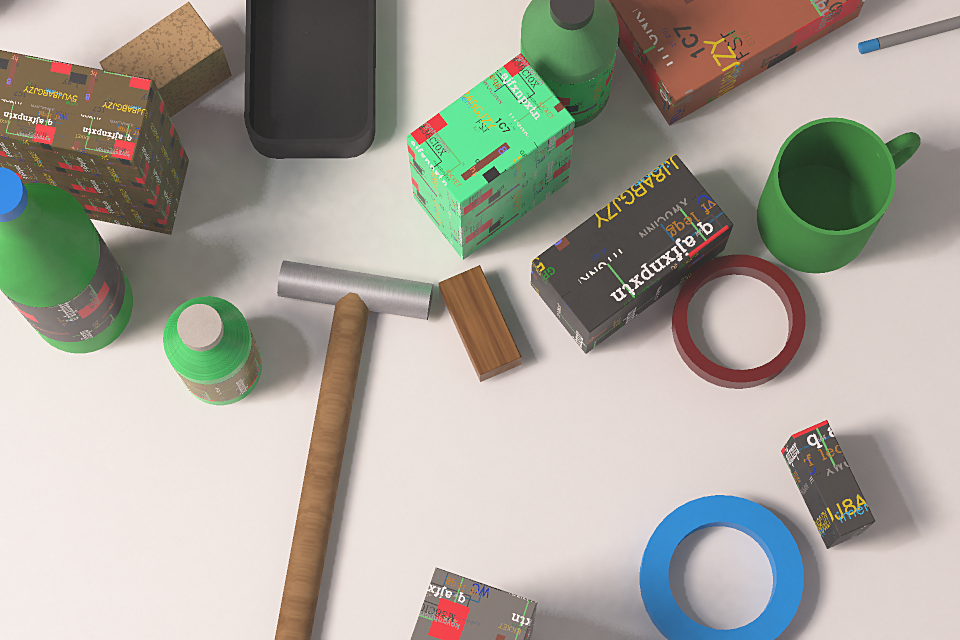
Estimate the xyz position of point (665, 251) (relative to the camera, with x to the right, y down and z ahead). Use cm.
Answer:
(13.0, -4.8, 169.1)

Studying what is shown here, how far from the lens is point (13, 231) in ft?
4.930

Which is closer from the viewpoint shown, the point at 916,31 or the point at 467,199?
the point at 467,199

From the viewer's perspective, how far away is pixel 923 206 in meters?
1.772

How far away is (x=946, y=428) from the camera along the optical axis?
1.736 m

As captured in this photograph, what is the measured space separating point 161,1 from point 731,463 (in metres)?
0.548

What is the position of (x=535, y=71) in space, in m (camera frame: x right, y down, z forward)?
(0.038, -0.169, 1.635)

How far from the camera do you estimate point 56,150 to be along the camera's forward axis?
1597 millimetres

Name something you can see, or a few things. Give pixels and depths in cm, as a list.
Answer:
- bottle (59, 268): 155.9 cm

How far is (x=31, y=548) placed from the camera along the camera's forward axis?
5.647 feet

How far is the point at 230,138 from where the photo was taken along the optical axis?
1.787m

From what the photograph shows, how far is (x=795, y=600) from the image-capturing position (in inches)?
66.36

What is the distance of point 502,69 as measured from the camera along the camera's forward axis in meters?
1.635

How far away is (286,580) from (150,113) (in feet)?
1.126

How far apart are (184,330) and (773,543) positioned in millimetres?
438

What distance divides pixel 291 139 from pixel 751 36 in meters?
0.341

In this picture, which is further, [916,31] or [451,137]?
[916,31]
